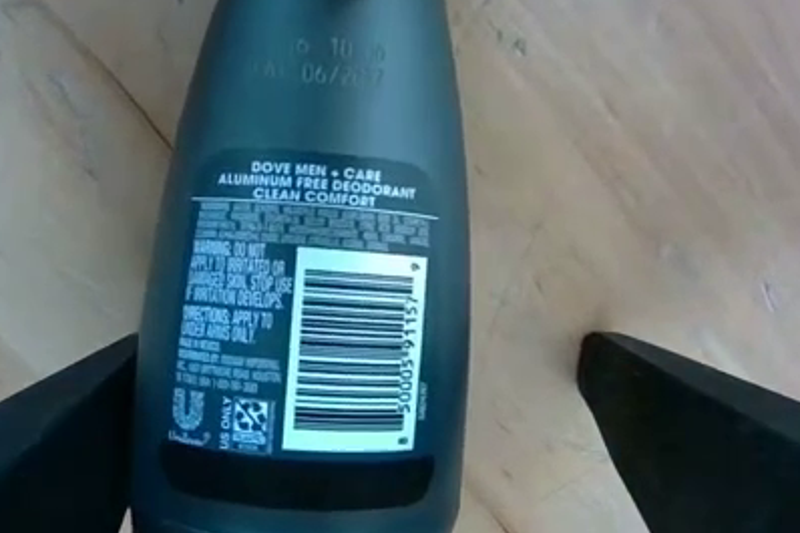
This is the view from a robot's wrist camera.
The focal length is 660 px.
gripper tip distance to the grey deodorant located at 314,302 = 43 mm
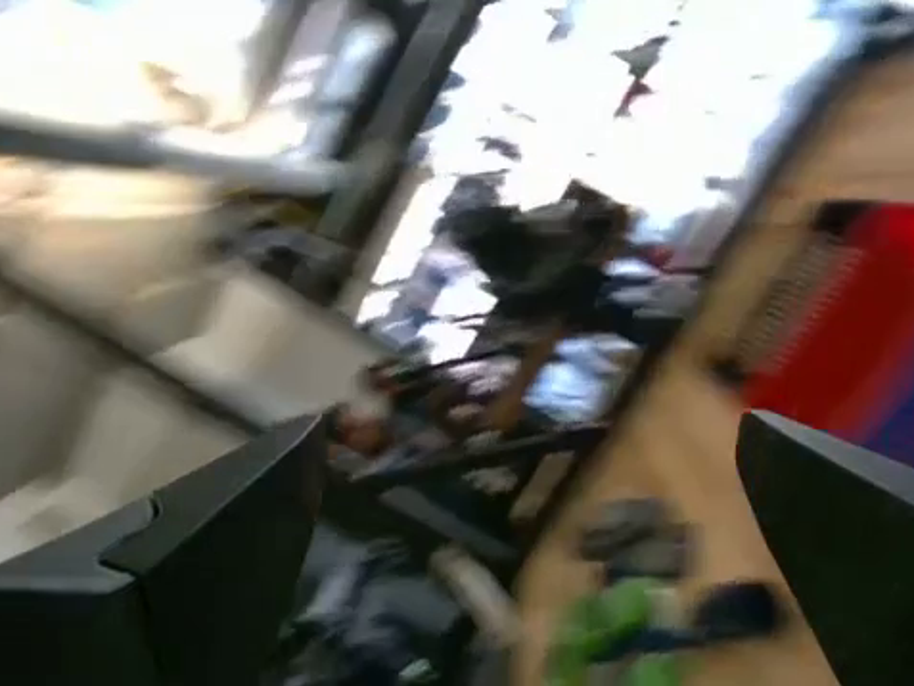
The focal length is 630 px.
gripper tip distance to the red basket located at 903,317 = 357 mm
